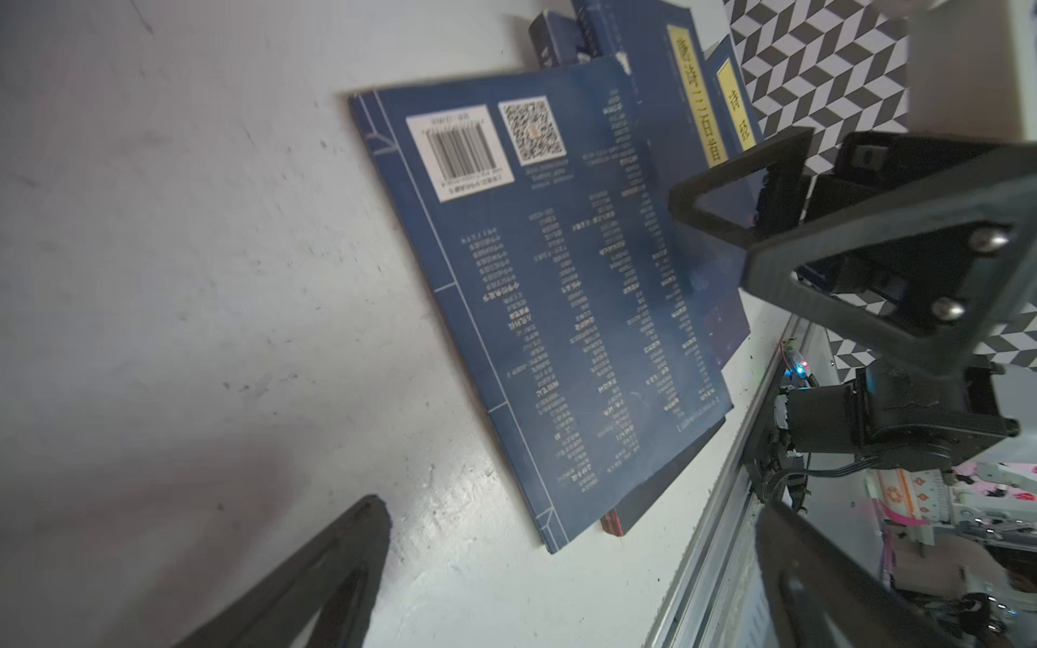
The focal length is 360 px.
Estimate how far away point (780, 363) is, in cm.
42.1
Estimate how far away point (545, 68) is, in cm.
19.7
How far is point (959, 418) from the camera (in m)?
0.26
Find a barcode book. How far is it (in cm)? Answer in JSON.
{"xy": [560, 314], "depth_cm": 17.0}
